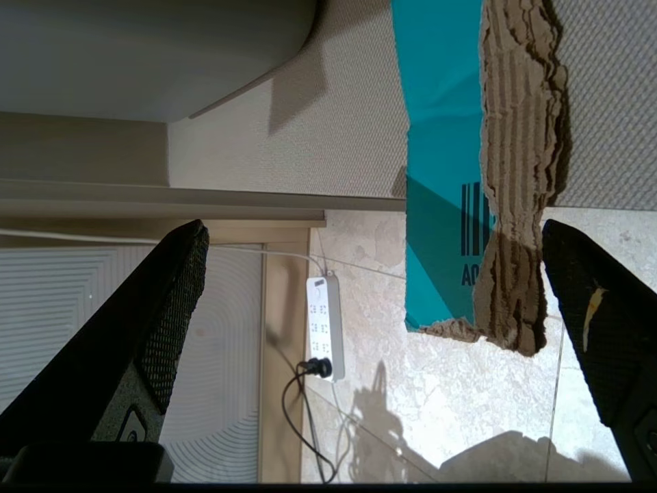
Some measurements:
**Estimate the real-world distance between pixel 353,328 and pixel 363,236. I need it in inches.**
8.0

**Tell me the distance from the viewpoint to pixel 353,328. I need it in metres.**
0.961

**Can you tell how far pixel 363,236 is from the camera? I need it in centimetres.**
91.6

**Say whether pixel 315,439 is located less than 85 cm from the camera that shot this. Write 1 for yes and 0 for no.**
0

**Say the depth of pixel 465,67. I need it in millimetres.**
126

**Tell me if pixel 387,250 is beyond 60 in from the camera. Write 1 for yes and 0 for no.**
0

